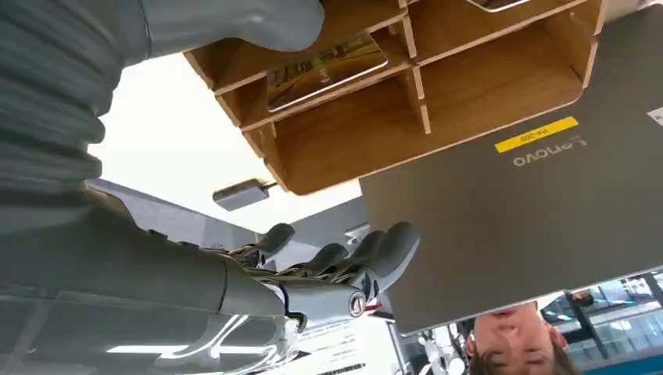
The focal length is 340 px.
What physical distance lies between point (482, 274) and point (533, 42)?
175 mm

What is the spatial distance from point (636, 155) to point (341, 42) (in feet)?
0.90

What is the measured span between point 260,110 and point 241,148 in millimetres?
229

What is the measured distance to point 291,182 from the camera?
0.23m

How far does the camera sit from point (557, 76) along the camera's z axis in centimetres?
20.8

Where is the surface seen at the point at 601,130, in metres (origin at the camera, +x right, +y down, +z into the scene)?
(0.241, -0.053, 0.299)

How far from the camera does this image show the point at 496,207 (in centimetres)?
30.1

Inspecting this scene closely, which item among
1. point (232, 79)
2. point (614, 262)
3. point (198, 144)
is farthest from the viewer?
point (198, 144)

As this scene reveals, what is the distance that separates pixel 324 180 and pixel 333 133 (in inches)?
1.40

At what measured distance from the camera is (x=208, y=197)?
500 mm

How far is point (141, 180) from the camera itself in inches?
16.24

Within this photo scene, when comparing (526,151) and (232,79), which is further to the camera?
(526,151)

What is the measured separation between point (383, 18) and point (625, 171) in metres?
0.25

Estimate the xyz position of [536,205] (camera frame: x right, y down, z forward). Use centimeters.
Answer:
(17.5, 1.4, 28.7)

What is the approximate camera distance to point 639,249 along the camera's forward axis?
0.24 m

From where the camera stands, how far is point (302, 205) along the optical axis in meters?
0.61

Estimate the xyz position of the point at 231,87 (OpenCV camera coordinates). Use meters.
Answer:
(-0.052, -0.053, 0.176)

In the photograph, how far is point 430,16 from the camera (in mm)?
191

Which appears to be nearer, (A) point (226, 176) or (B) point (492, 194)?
(B) point (492, 194)

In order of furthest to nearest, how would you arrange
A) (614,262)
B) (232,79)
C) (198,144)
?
(198,144) → (614,262) → (232,79)

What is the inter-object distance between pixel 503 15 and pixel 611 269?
0.646ft

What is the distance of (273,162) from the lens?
0.721 feet

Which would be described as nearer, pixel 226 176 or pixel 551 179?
pixel 551 179
